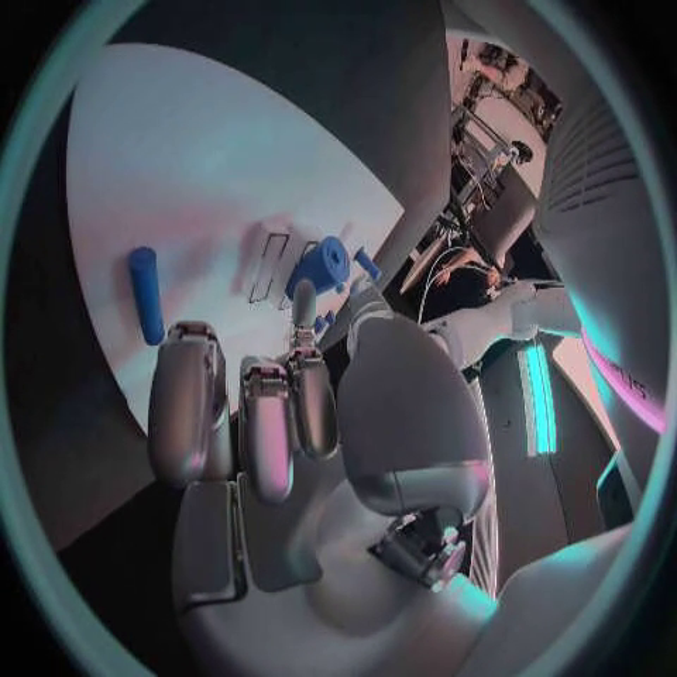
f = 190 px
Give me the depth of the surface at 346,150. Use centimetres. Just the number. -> 11.8
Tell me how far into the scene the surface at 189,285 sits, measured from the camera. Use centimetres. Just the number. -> 10.1
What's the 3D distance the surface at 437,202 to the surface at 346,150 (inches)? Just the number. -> 18.4
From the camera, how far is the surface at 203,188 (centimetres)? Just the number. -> 7.0
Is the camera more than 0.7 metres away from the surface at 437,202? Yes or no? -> No.
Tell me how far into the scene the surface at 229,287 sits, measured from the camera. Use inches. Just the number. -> 5.2
